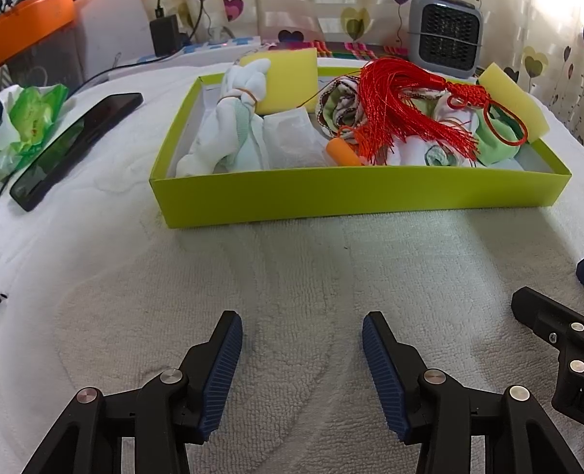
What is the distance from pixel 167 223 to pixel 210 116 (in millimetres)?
66

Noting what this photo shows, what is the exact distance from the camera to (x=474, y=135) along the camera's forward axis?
191 millimetres

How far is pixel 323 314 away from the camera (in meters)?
0.126

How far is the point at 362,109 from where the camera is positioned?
171 mm

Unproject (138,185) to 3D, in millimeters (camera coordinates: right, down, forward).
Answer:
(-105, -35, 184)

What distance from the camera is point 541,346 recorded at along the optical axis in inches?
4.14

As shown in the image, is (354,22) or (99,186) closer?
(99,186)

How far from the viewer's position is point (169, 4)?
35.3 centimetres

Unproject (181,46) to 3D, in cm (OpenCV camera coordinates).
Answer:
(-18.4, -31.4, 39.6)

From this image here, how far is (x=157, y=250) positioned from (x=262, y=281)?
6.1cm

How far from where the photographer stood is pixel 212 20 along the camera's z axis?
0.401m

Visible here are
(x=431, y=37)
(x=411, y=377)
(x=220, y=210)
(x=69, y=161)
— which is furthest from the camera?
(x=431, y=37)

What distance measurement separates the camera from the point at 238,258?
5.74 inches

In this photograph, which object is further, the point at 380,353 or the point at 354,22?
the point at 354,22

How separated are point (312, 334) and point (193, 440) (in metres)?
0.069

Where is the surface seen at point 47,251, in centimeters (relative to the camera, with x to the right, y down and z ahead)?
(-16.4, 0.9, 14.9)

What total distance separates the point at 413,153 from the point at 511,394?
13.9 centimetres

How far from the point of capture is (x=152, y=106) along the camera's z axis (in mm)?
262

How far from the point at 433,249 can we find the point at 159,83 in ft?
1.143

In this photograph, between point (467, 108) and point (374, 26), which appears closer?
point (467, 108)

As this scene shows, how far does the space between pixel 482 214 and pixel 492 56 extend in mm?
541

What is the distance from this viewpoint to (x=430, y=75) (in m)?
0.170

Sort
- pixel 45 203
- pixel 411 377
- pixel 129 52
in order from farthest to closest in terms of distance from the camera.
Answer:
pixel 129 52, pixel 45 203, pixel 411 377
